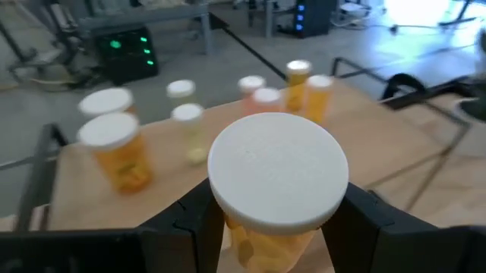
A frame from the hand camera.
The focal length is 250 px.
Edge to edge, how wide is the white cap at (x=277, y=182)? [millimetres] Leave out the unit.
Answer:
42
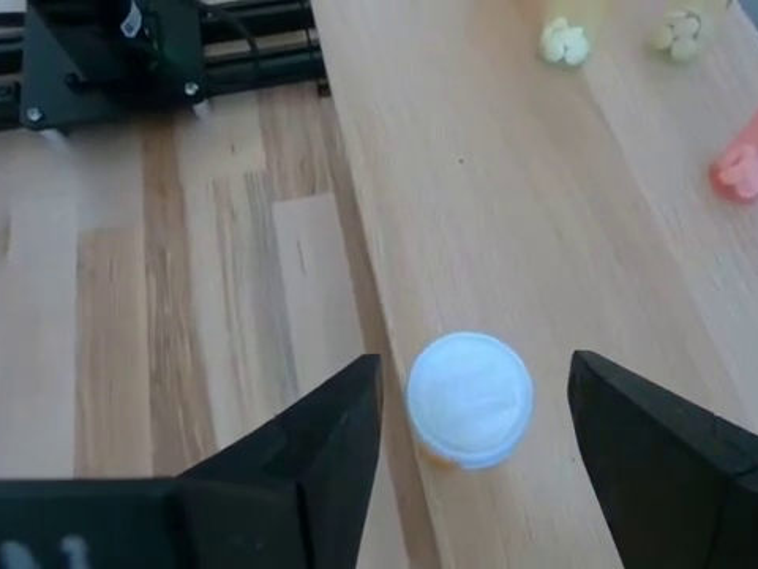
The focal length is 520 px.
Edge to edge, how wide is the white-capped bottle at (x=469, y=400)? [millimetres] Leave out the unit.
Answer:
26
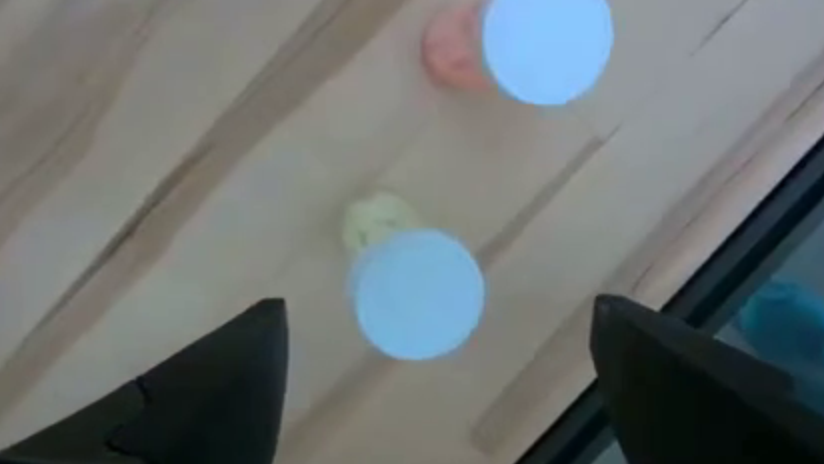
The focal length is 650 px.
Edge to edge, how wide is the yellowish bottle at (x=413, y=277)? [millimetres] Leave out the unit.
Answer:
31
